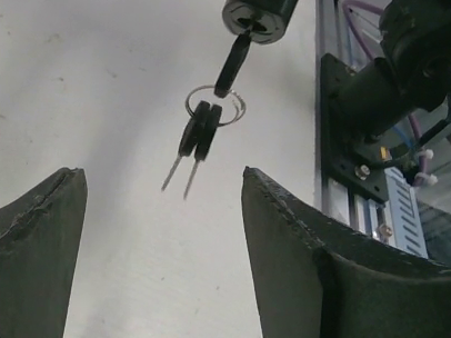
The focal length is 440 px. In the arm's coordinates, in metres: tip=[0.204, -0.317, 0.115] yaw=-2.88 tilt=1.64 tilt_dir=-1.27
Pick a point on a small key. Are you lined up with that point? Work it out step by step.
Small key: pixel (191, 133)
Where the gripper would land if lowered vertically: (70, 285)
Offset right in the picture ≈ 0.008 m
Offset up in the picture ≈ 0.018 m
Picture right, in the arm's axes = (cos(yaw), sin(yaw)) = (cos(-2.88), sin(-2.88)) = (-0.966, -0.259)
Picture up, in the arm's axes = (-sin(yaw), cos(yaw)) = (0.259, -0.966)
Move = offset right * picture right + offset up * picture up = 0.008 * (-0.966, -0.259) + 0.018 * (0.259, -0.966) = (-0.003, -0.019) m
New position = tip + move = (0.204, -0.317) + (-0.003, -0.019) = (0.201, -0.336) m
Distance to move = sqrt((-0.003)^2 + (-0.019)^2) = 0.019 m
Lined up (within 0.02 m)? 0.019 < 0.02, so yes
